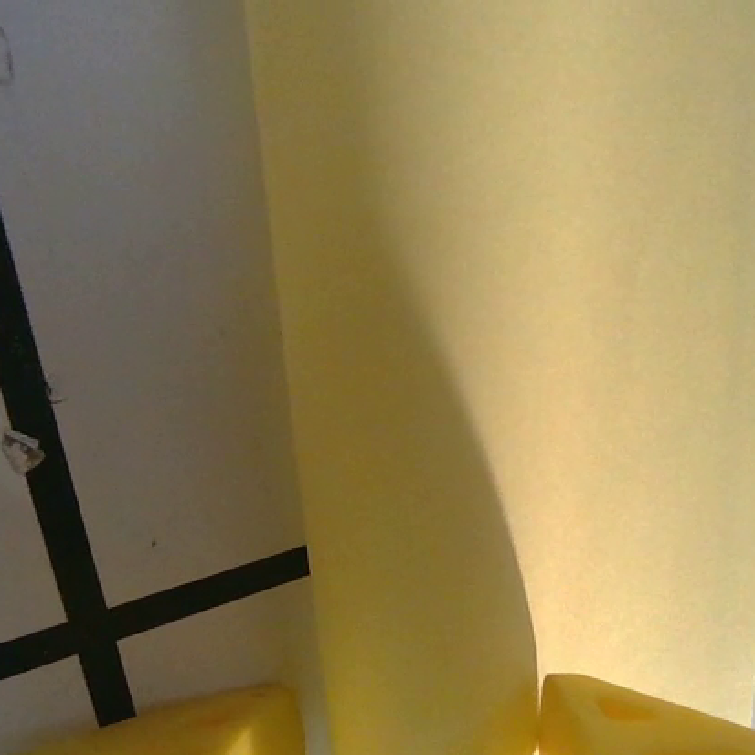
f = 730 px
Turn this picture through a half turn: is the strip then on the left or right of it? right
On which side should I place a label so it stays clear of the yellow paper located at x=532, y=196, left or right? left
